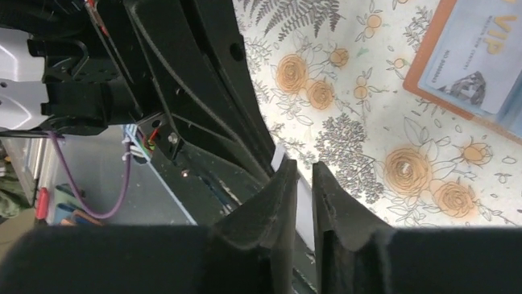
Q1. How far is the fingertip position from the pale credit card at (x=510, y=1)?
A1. roughly 182 mm

